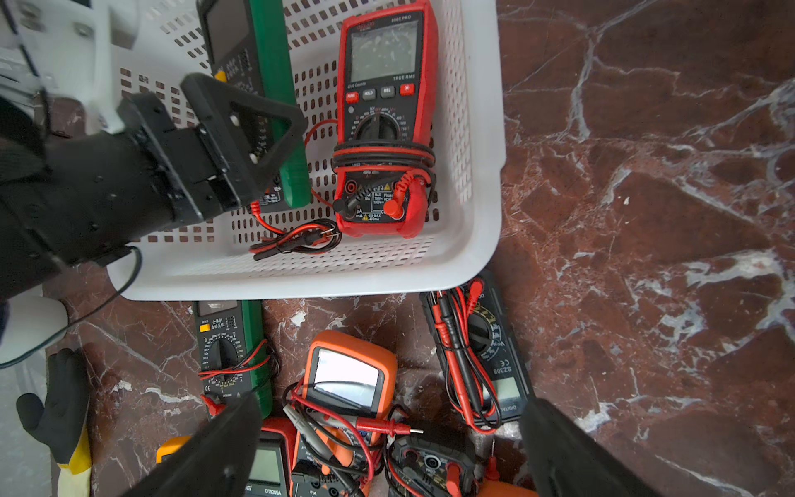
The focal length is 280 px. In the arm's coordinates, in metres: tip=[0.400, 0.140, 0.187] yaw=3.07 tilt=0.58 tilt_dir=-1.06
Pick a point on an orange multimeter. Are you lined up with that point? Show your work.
Orange multimeter: at (352, 368)
Where the gripper would land: (445, 322)
Offset right in the image: about -0.081 m
Offset up in the image: about -0.044 m
Image right, in the arm's axes = (cos(yaw), sin(yaw)) = (cos(3.07), sin(3.07)) = (-0.997, 0.072)
Image up, in the arm's axes = (-sin(yaw), cos(yaw)) = (-0.072, -0.997)
Move = offset right * image right + offset up * image up = -0.081 * (-0.997, 0.072) + (-0.044) * (-0.072, -0.997) = (0.084, 0.038) m
Target = tip + move = (0.400, 0.140) + (0.084, 0.038) = (0.484, 0.178) m
Distance to move = sqrt(0.084^2 + 0.038^2) = 0.092 m
Lined up (within 0.02 m)? 0.092 >= 0.02, so no
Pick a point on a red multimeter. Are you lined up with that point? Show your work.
Red multimeter: at (385, 159)
Where the gripper would land: (445, 322)
Offset right in the image: about -0.042 m
Offset up in the image: about 0.115 m
Image right, in the arm's axes = (cos(yaw), sin(yaw)) = (cos(3.07), sin(3.07)) = (-0.997, 0.072)
Image up, in the arm's axes = (-sin(yaw), cos(yaw)) = (-0.072, -0.997)
Move = offset right * image right + offset up * image up = -0.042 * (-0.997, 0.072) + 0.115 * (-0.072, -0.997) = (0.034, -0.118) m
Target = tip + move = (0.400, 0.140) + (0.034, -0.118) = (0.434, 0.022) m
Distance to move = sqrt(0.034^2 + (-0.118)^2) = 0.123 m
Lined up (within 0.02 m)? 0.123 >= 0.02, so no
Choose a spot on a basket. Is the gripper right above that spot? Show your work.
Basket: at (462, 245)
Where the gripper would land: (445, 322)
Offset right in the image: about 0.017 m
Offset up in the image: about 0.054 m
Image right, in the arm's axes = (cos(yaw), sin(yaw)) = (cos(3.07), sin(3.07)) = (-0.997, 0.072)
Image up, in the arm's axes = (-sin(yaw), cos(yaw)) = (-0.072, -0.997)
Move = offset right * image right + offset up * image up = 0.017 * (-0.997, 0.072) + 0.054 * (-0.072, -0.997) = (-0.021, -0.053) m
Target = tip + move = (0.400, 0.140) + (-0.021, -0.053) = (0.379, 0.087) m
Distance to move = sqrt((-0.021)^2 + (-0.053)^2) = 0.057 m
Lined up (within 0.02 m)? 0.057 >= 0.02, so no
